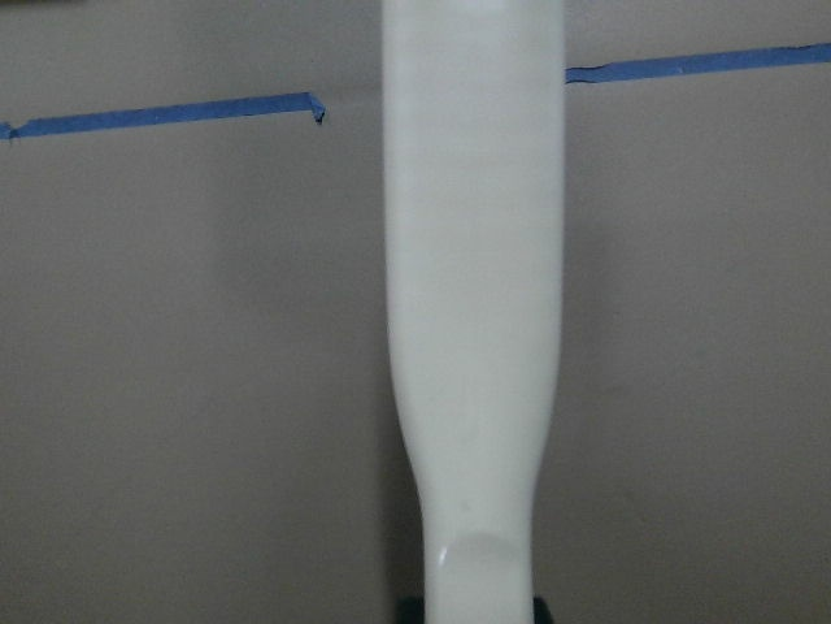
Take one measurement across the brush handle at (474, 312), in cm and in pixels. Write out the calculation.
True size ≈ 3.7 cm
Edge pixels: (388, 312), (560, 312)
Size in the image = 560 - 388 = 172 px
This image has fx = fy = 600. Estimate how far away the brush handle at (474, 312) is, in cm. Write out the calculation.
Depth = focal length * true size / size in the image = 600 * 3.7 / 172 = 12.9 cm
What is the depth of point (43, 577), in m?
0.35
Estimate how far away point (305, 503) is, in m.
0.34
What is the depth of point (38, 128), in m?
0.35
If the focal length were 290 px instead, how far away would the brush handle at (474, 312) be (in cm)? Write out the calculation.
Depth = focal length * true size / size in the image = 290 * 3.7 / 172 = 6.2 cm
